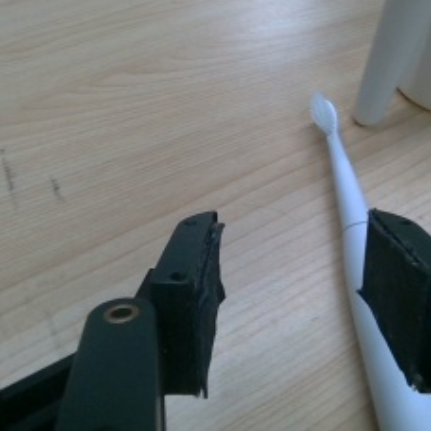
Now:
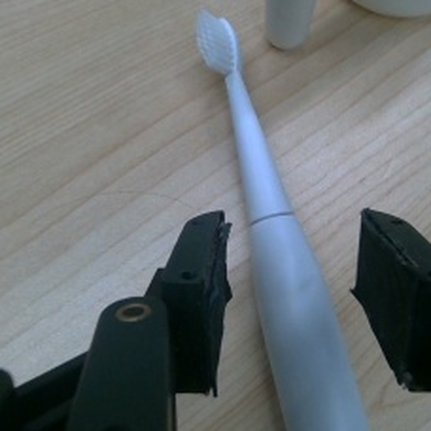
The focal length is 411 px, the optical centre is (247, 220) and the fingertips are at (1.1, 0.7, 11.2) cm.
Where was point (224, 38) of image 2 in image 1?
[328, 112]
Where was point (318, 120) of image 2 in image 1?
[388, 173]
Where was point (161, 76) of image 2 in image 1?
[277, 134]
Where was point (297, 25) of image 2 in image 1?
[375, 111]
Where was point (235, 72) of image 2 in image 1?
[334, 133]
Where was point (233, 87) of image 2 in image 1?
[333, 142]
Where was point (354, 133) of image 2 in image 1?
[414, 185]
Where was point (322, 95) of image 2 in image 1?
[391, 158]
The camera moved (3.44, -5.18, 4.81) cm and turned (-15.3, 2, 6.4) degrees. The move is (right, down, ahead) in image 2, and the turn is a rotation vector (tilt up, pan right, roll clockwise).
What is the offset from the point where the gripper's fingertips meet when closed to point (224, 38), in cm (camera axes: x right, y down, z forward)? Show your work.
In image 1: (328, 112)
Lens distortion: small
With the camera's turn undone = (328, 112) rotated by (15.3, -2, -6.4) degrees = (301, -25)
Parallax in x = 301 − 224 = 77 px
Pixels from centre = 301 − 247 = 54 px
Depth = (focal length × move right − pixels from centre × move ahead) ÷ parallax = (411 × 3.44 − 54 × 4.81) ÷ 77 = (1413.84 − 259.74) ÷ 77 = 1154.1 ÷ 77 = 15.0 cm
Right of the camera = (x − centre x) × depth ÷ focal length = (224 − 247) × 15.0 ÷ 411 = -0.8 cm
Down from the camera = (y − centre y) × depth ÷ focal length = (38 − 220) × 15.0 ÷ 411 = -6.6 cm
From the fingertips = (right, down, depth) − fingertips = (-0.8, -6.6, 15.0) − (1.1, 0.7, 11.2) = (-1.9, -7.3, 3.8) cm
Between the fingers? no
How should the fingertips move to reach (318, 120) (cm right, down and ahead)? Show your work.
In image 1: (388, 173)
Lens distortion: small
With the camera's turn undone = (388, 173) rotated by (15.3, -2, -6.4) degrees = (369, 41)
Parallax in y = 41 − 120 = -79 px
Pixels from centre = 41 − 220 = -179 px
Depth = (focal length × move down − pixels from centre × move ahead) ÷ parallax = (411 × (-5.18) − (-179) × 4.81) ÷ (-79) = (-2128.98 − (-860.99)) ÷ (-79) = -1267.99 ÷ (-79) = 16.1 cm
Right of the camera = (x − centre x) × depth ÷ focal length = (318 − 247) × 16.1 ÷ 411 = 2.8 cm
Down from the camera = (y − centre y) × depth ÷ focal length = (120 − 220) × 16.1 ÷ 411 = -3.9 cm
From the fingertips = (right, down, depth) − fingertips = (2.8, -3.9, 16.1) − (1.1, 0.7, 11.2) = (1.7, -4.6, 4.9) cm
Between the fingers? no
